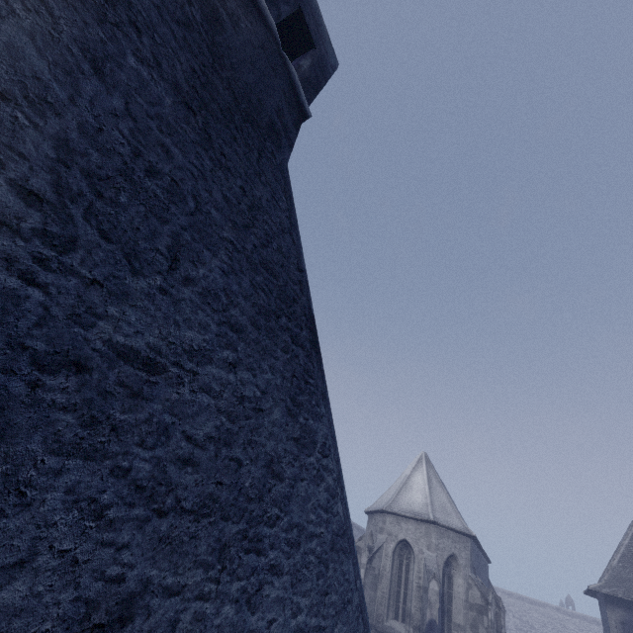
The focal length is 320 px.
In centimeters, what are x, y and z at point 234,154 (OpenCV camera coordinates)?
(-89, -176, 344)

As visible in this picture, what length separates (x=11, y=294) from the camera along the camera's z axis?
71.2 inches

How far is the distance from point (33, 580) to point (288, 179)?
4.38 m

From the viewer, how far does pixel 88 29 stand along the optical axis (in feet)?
7.38

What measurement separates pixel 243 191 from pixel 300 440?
295 cm

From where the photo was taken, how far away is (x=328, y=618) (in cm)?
384

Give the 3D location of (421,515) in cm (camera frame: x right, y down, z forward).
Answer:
(609, 1152, 1830)

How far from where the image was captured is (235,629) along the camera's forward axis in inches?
109

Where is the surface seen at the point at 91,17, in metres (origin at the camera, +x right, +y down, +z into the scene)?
(-1.61, -2.15, 2.27)

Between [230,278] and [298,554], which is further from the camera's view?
[298,554]

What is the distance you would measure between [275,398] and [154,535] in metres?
1.58

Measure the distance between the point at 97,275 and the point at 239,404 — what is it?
1.65 m

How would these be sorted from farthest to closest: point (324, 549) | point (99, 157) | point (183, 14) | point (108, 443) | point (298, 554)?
point (324, 549)
point (298, 554)
point (183, 14)
point (99, 157)
point (108, 443)

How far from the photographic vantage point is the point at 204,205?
303cm

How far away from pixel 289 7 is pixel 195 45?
289 cm

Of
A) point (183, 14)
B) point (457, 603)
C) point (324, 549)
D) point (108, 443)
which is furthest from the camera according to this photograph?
point (457, 603)

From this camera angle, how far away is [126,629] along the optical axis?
2.08 m

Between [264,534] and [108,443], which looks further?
[264,534]

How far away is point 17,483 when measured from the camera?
174cm

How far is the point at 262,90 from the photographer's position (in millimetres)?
3951

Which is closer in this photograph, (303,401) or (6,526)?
(6,526)

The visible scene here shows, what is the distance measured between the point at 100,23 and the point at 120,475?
325 centimetres

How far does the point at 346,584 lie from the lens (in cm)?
424
